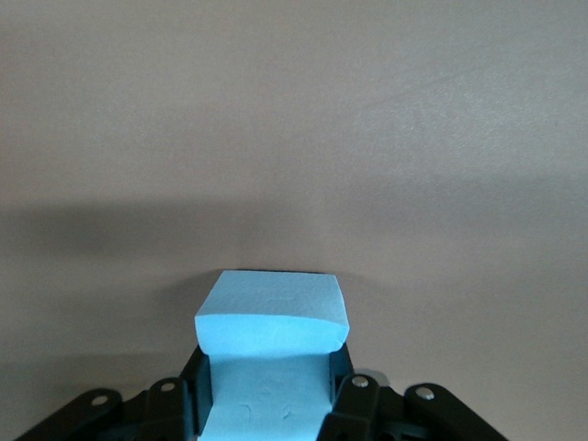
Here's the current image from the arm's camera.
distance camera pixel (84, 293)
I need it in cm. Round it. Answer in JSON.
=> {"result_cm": 20}
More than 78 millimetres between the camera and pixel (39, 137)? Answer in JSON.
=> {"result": true}
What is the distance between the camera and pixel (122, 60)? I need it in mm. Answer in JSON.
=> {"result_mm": 186}
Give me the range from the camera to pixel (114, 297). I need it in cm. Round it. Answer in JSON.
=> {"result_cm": 20}
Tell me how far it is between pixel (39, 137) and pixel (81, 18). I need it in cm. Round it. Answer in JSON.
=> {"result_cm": 7}
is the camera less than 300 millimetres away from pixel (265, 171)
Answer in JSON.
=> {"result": true}
